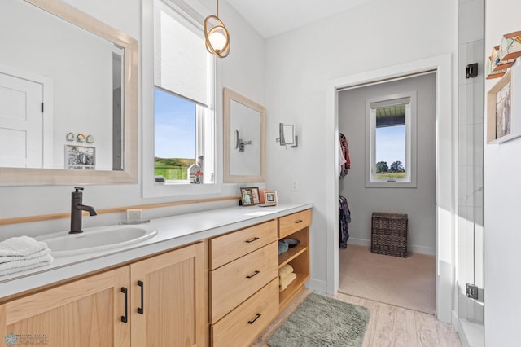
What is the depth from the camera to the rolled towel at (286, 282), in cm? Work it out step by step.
Opposite edges: (296, 273), (279, 290)
Physical size across the view ≈ 20.8 cm
Size in the image = sqrt((296 - 279)^2 + (290 - 273)^2) = 24 px
Focal length ≈ 250 px
Depth = focal length * physical size / size in the image = 250 * 20.8 / 24 = 216.7 cm
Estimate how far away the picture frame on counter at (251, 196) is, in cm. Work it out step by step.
Opposite edges: (240, 196), (259, 196)
Physical size across the view ≈ 19.2 cm
Size in the image = 259 - 240 = 19 px
Depth = focal length * physical size / size in the image = 250 * 19.2 / 19 = 252.6 cm
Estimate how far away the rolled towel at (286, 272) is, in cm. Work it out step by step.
Opposite edges: (278, 276), (292, 266)
Physical size across the view ≈ 15.1 cm
Size in the image = sqrt((292 - 278)^2 + (276 - 266)^2) = 17 px
Depth = focal length * physical size / size in the image = 250 * 15.1 / 17 = 222.1 cm
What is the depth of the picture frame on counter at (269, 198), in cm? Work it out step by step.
Opposite edges: (260, 197), (277, 197)
Physical size across the view ≈ 18.2 cm
Size in the image = 277 - 260 = 17 px
Depth = focal length * physical size / size in the image = 250 * 18.2 / 17 = 267.6 cm
